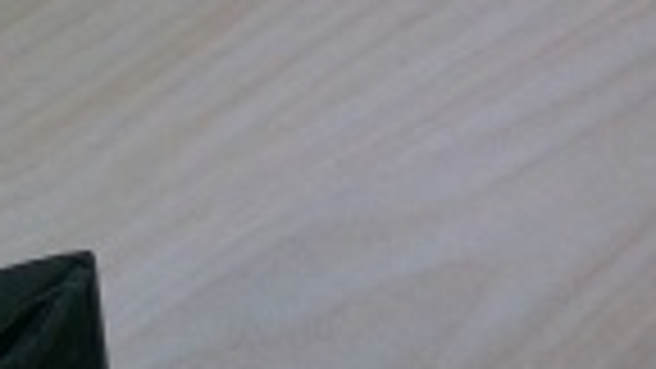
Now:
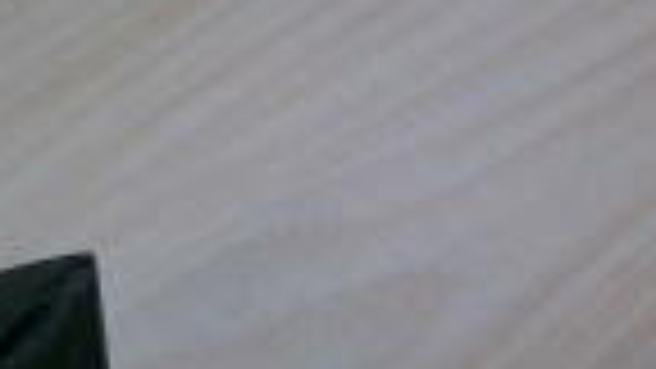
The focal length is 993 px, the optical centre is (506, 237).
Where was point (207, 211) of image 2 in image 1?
[258, 206]
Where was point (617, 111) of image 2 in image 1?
[648, 109]
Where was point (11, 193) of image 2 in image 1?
[73, 190]
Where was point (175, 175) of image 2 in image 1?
[227, 172]
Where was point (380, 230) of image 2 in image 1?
[422, 223]
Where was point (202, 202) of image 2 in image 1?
[253, 198]
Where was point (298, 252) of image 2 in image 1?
[345, 245]
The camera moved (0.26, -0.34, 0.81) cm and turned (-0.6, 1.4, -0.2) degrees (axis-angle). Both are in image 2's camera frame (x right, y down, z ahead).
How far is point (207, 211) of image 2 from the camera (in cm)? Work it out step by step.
Match in image 1: (258, 206)
Lens distortion: small
Without the rotation = (258, 206) rotated by (0.6, -1.4, 0.2) degrees = (232, 194)
Shift in x = 232 − 207 = 25 px
Pixels from centre = 232 − 506 = -274 px
Depth = (focal length × move right − pixels from centre × move ahead) ÷ shift = (993 × 0.26 − (-274) × 0.81) ÷ 25 = (258.18 − (-221.94)) ÷ 25 = 480.12 ÷ 25 = 19.2 cm
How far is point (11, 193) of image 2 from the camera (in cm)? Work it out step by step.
Match in image 1: (73, 190)
Lens distortion: small
Without the rotation = (73, 190) rotated by (0.6, -1.4, 0.2) degrees = (44, 177)
Shift in x = 44 − 11 = 33 px
Pixels from centre = 44 − 506 = -462 px
Depth = (focal length × move right − pixels from centre × move ahead) ÷ shift = (993 × 0.26 − (-462) × 0.81) ÷ 33 = (258.18 − (-374.22)) ÷ 33 = 632.4 ÷ 33 = 19.2 cm
